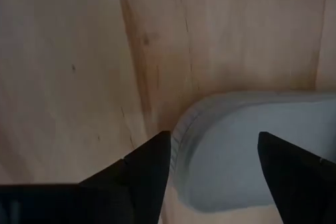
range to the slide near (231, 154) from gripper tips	5 cm
